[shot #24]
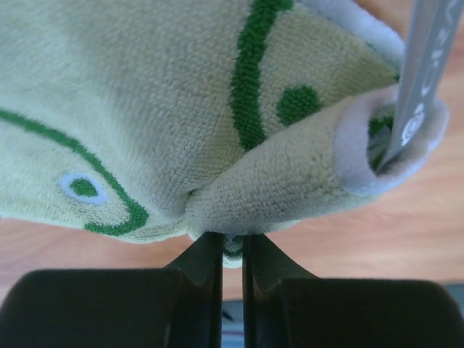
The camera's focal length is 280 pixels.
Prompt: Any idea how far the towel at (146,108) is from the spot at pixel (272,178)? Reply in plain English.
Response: It comes to 42 mm.

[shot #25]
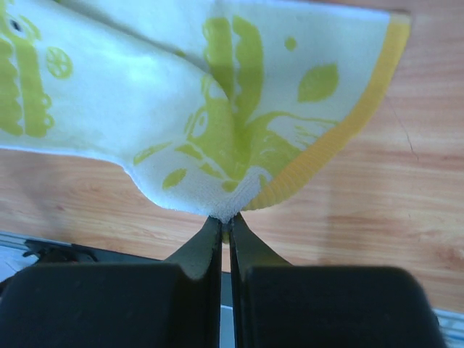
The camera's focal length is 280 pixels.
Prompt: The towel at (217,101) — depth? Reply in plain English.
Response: Roughly 247 mm.

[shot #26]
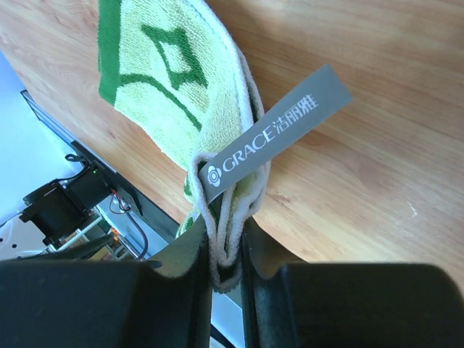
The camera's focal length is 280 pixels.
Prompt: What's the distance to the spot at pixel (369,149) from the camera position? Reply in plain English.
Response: 122 mm from the camera.

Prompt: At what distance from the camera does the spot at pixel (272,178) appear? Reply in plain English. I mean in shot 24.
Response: 81 mm, roughly.

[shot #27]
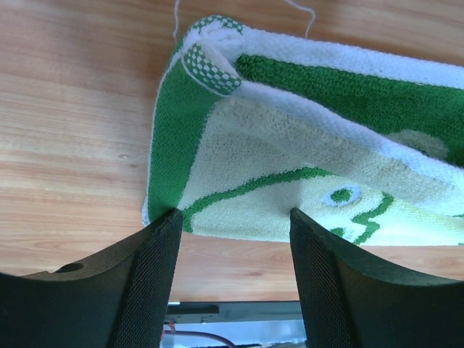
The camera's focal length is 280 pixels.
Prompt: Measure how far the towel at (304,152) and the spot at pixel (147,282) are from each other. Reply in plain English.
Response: Around 68 mm, point to point.

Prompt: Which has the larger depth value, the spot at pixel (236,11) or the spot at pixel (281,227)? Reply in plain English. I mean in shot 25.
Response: I'd go with the spot at pixel (281,227).

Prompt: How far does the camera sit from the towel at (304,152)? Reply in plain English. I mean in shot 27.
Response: Depth: 97 mm.

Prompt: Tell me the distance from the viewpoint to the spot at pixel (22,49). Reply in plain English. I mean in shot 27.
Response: Looks like 75 mm.

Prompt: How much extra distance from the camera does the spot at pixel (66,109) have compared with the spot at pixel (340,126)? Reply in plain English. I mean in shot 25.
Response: Something like 75 mm.

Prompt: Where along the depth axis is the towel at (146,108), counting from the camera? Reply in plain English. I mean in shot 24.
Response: 84 mm or so.

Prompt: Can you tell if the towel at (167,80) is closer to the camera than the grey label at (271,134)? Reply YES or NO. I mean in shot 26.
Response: NO

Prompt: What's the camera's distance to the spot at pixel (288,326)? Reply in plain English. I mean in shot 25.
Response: The depth is 30 mm.

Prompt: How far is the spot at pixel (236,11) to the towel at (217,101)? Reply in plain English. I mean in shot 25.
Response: About 72 mm, straight-line.

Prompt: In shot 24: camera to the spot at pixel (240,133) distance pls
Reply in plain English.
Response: Depth: 92 mm.

